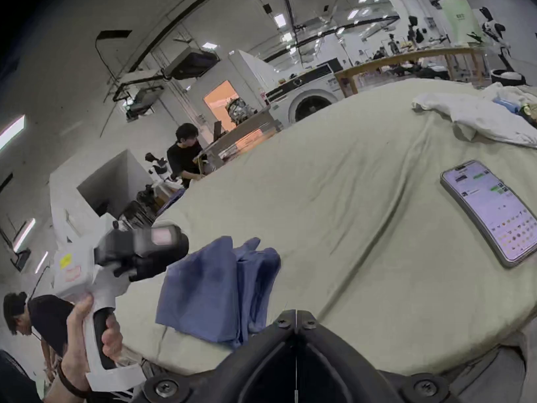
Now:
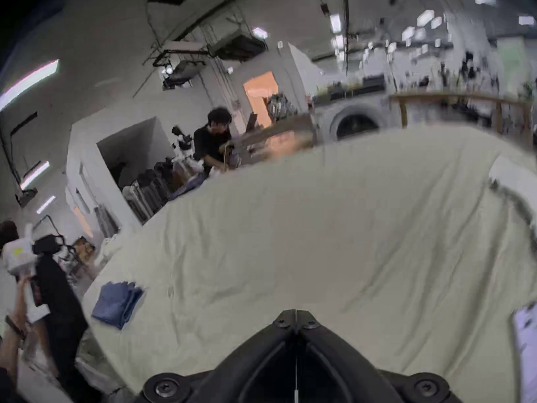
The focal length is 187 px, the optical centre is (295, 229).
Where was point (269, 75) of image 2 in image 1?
[226, 84]
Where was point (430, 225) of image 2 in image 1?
[358, 150]
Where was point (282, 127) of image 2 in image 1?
[246, 127]
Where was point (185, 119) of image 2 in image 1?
[155, 144]
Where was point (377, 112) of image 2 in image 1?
[329, 90]
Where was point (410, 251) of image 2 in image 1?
[342, 170]
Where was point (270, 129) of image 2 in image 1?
[234, 131]
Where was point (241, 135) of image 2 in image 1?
[210, 144]
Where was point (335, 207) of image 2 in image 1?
[287, 165]
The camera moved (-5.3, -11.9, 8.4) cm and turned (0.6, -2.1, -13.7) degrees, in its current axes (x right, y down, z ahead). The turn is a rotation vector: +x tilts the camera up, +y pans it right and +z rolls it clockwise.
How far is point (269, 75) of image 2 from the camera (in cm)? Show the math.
In image 1: (226, 84)
Lens distortion: too large to triangulate
Depth by eye ≈ 478.4 cm
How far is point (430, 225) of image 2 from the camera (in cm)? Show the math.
In image 1: (358, 150)
Lens distortion: too large to triangulate
Depth by eye ≈ 27.5 cm
